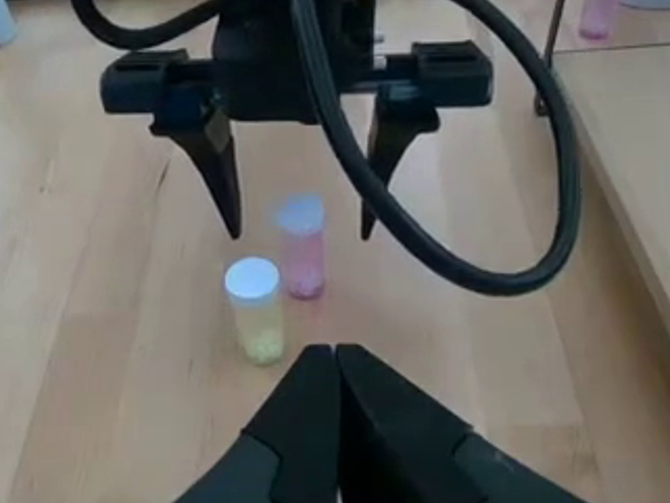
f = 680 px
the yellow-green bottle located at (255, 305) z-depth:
0.325 meters
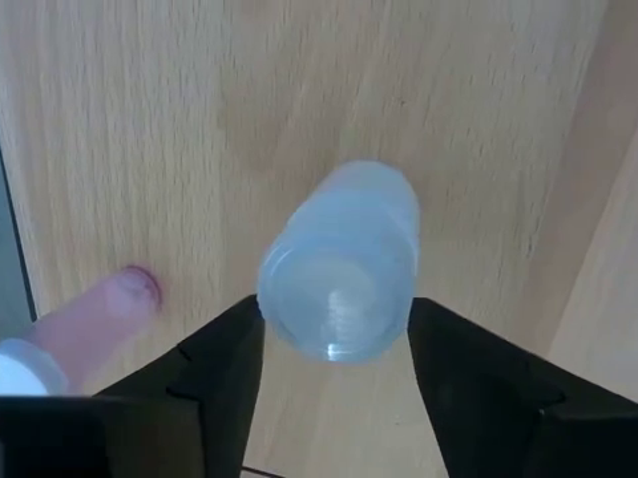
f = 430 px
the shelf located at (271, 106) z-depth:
0.136 meters
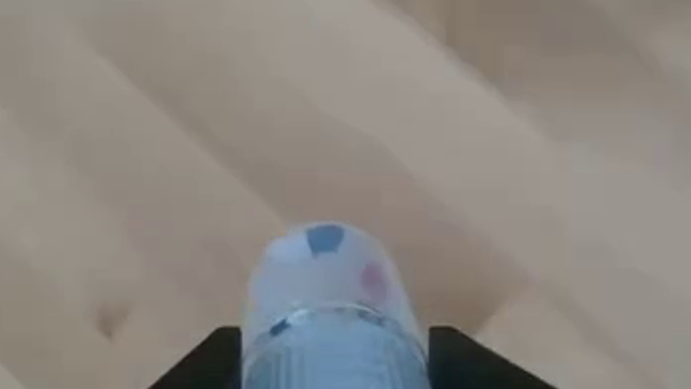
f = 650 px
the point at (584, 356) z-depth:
0.256 meters
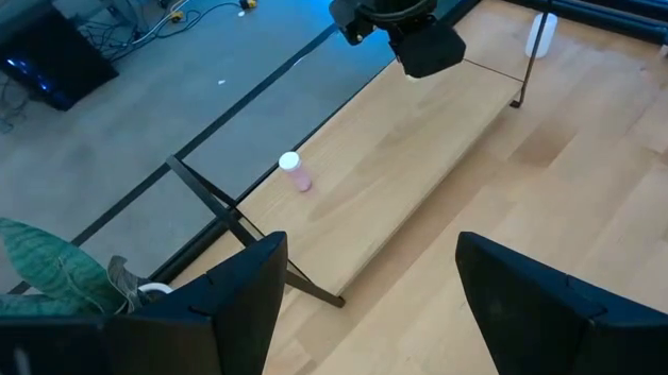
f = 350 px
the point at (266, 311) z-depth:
0.087 meters
